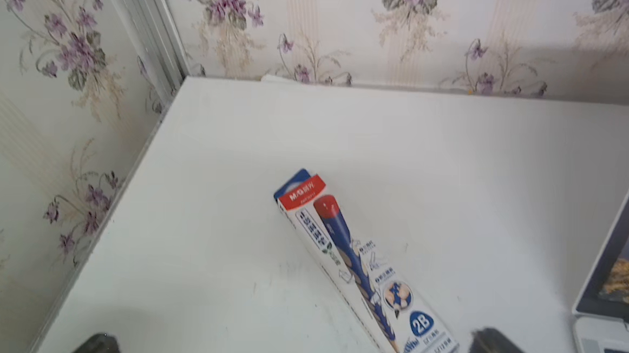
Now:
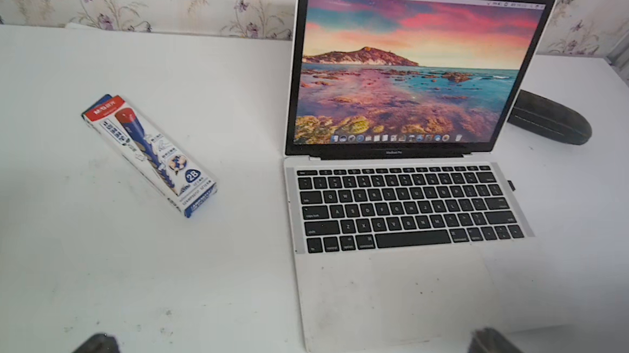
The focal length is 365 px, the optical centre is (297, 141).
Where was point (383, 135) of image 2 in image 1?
out of view
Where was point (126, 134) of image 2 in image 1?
[327, 235]
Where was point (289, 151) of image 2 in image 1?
[585, 307]
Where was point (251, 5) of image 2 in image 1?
[492, 50]
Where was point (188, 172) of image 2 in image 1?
[415, 316]
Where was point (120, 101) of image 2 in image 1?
[320, 183]
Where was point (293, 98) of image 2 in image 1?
[620, 228]
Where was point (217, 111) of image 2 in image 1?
[446, 207]
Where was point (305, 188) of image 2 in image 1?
out of view
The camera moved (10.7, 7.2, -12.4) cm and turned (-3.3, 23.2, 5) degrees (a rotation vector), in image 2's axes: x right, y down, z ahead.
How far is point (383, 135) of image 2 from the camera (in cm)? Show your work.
Match in image 1: out of view, so can't triangulate
Estimated depth ≈ 47.6 cm
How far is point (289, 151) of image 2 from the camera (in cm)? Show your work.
Match in image 1: (585, 307)
Lens distortion: small, but non-square pixels can throw off triangulation
Estimated depth ≈ 46.5 cm
